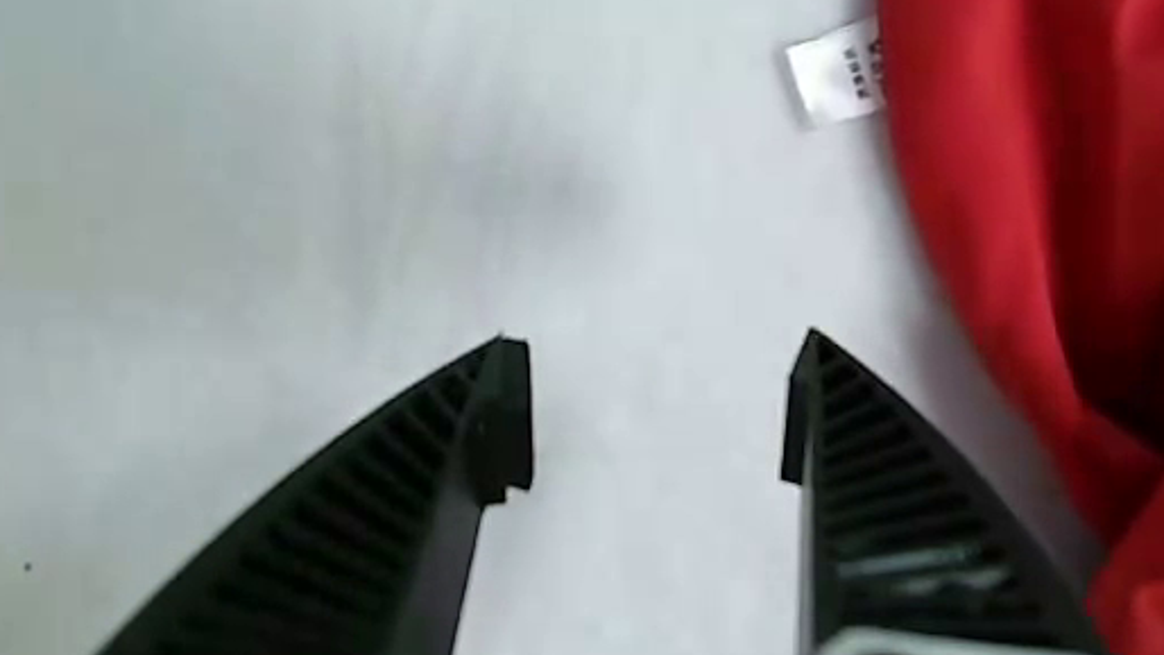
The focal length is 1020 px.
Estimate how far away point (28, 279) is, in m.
0.177
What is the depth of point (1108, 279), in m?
0.174
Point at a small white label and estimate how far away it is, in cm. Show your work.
Pixel: (834, 75)
Edge pixels: (789, 92), (882, 61)
Span in the image = √((882 − 789)² + (92 − 61)²) = 98 px
Physical span ≈ 1.7 cm
Depth = focal length × physical span ÷ span in the image = 1020 × 1.7 ÷ 98 = 17.7 cm
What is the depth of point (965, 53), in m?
0.172
